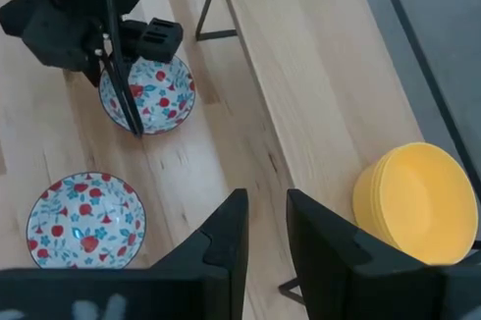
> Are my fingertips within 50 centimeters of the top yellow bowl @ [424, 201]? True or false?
True
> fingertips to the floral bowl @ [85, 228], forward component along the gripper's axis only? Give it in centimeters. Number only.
23.0
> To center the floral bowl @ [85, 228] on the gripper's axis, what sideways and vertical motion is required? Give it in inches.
7.7 left and 6.9 down
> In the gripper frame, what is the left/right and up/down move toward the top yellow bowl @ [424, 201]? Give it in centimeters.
19.3 right and 12.3 down
